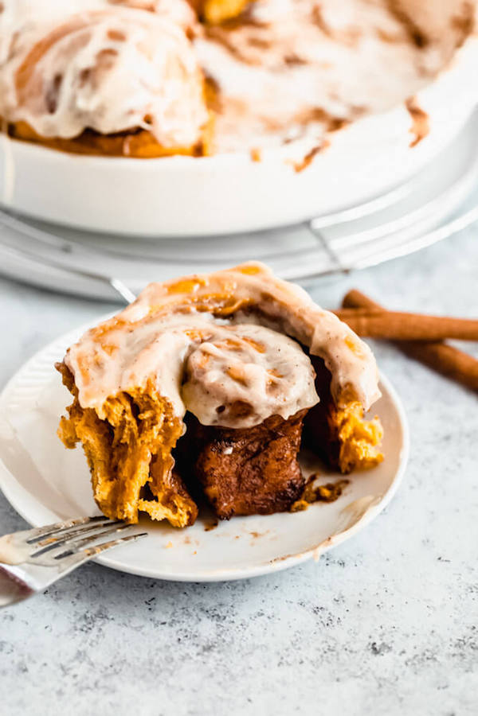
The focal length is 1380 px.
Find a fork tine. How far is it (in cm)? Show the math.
Position in the image: (76, 541)
Edge pixels: (31, 558), (130, 524)
Size in pixels = sqrt((130 - 31)^2 + (558 - 524)^2) = 105 px
Physical size: about 3.2 cm
Distance from the camera = focal length * physical size / size in pixels = 1380 * 3.2 / 105 = 42.1 cm
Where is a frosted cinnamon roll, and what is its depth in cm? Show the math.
Position in the image: (217, 397)
Edge pixels: (61, 426), (374, 368)
Size in pixels = sqrt((374 - 61)^2 + (426 - 368)^2) = 318 px
Physical size: about 10.4 cm
Distance from the camera = focal length * physical size / size in pixels = 1380 * 10.4 / 318 = 45.1 cm
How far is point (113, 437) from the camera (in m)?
0.451
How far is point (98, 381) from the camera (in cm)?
43.8
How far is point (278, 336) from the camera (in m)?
0.463
